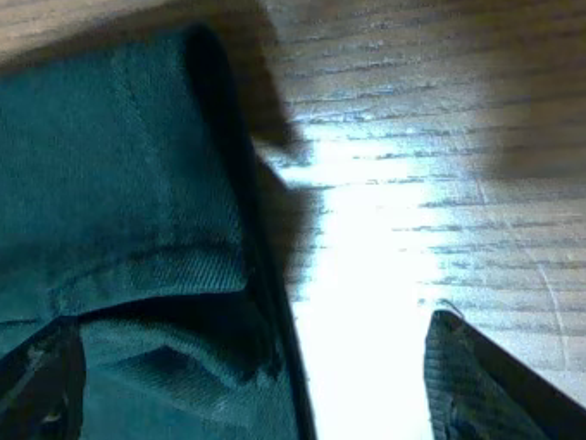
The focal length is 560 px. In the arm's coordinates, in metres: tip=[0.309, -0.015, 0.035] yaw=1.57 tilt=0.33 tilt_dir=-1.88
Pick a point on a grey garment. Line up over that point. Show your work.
Grey garment: pixel (42, 199)
Where the gripper would land: (310, 236)
Gap right in the picture ≈ -0.066 m
Gap up in the picture ≈ 0.006 m
Picture right, in the arm's axes = (cos(yaw), sin(yaw)) = (cos(1.57), sin(1.57)) = (0.001, 1.000)
Picture up, in the arm's axes = (-sin(yaw), cos(yaw)) = (-1.000, 0.001)
Move = gap right * picture right + gap up * picture up = -0.066 * (0.001, 1.000) + 0.006 * (-1.000, 0.001) = (-0.006, -0.066) m
New position = tip + move = (0.309, -0.015) + (-0.006, -0.066) = (0.303, -0.081) m
Distance to move = sqrt((-0.006)^2 + (-0.066)^2) = 0.066 m
Already lined up (within 0.02 m)? 0.066 >= 0.02, so no
